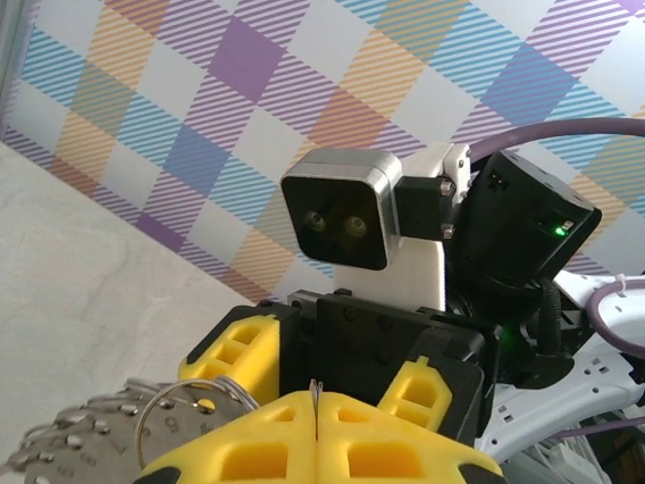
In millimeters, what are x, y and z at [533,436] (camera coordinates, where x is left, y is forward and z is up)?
(-198, 417, -183)

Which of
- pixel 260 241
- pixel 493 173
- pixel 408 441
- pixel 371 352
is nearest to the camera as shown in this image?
pixel 408 441

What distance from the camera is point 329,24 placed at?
608 millimetres

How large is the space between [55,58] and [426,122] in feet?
1.896

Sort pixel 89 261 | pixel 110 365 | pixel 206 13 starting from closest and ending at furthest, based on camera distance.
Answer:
pixel 110 365 → pixel 89 261 → pixel 206 13

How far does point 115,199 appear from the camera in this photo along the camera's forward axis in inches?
29.96

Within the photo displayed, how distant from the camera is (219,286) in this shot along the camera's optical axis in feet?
2.266

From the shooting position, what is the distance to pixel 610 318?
311 mm

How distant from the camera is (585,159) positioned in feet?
2.055

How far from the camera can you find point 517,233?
21.1 cm

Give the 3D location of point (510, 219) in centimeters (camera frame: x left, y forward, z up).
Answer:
(-8.8, 21.1, 1.0)

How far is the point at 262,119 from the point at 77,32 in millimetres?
309

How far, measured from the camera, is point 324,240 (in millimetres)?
182

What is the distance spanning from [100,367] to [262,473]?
0.468 m

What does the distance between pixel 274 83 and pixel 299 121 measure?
0.064 metres

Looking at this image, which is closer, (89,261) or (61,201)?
(89,261)

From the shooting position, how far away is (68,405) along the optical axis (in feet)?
1.370

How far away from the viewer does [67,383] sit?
434 mm

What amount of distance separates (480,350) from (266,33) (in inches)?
23.16

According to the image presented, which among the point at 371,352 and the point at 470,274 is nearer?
the point at 371,352

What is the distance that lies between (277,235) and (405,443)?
675 mm

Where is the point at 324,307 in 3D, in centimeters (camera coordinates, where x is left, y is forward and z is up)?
(-0.1, 19.1, -2.8)

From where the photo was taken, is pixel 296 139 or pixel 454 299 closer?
pixel 454 299
